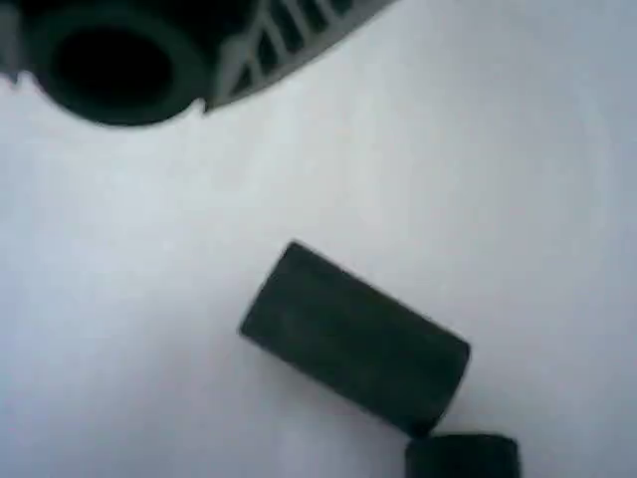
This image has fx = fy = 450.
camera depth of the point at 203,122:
17.8 centimetres.
